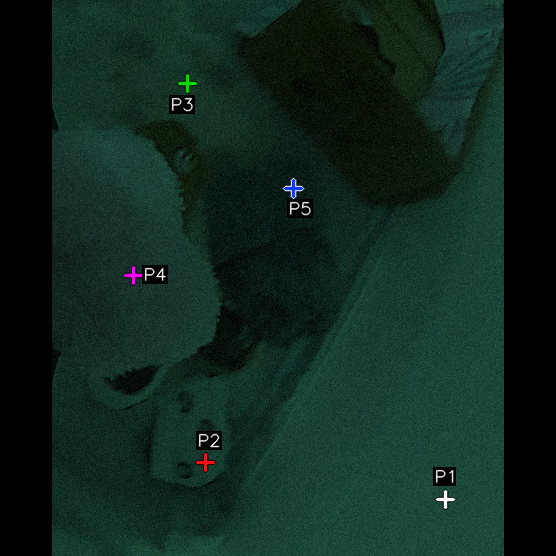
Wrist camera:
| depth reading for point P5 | 12.3in |
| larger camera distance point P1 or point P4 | Point P1 |
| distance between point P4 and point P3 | 10.9in |
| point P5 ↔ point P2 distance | 7.3in |
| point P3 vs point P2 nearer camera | Point P2 |
